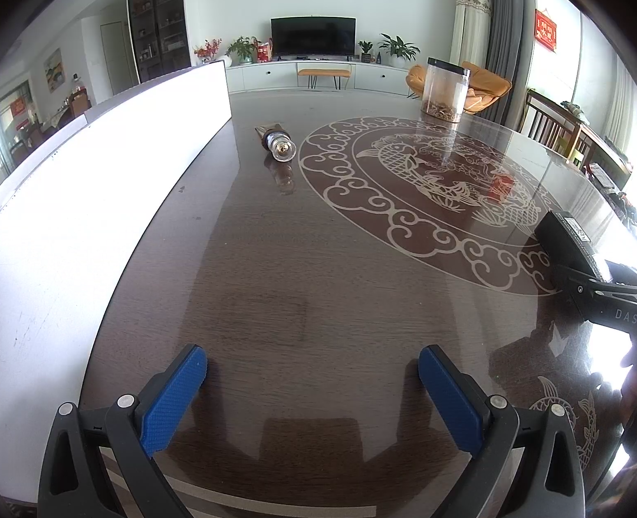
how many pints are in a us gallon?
there are 8 us pints in a us gallon.

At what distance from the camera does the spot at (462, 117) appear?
425 mm.

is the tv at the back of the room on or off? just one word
off

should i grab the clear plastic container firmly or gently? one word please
gently

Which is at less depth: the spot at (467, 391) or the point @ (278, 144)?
The spot at (467, 391).

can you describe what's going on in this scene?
a gripper with blue pads is held over a glossy dark brown table decorated with a pale dragon-like pattern. a small shiny metallic object and a clear container sit on the table, with a black item over on the right. behind it is a bright living room with a white cabinet, some plants and an orange-brown chair.

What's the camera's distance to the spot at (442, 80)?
332 mm.

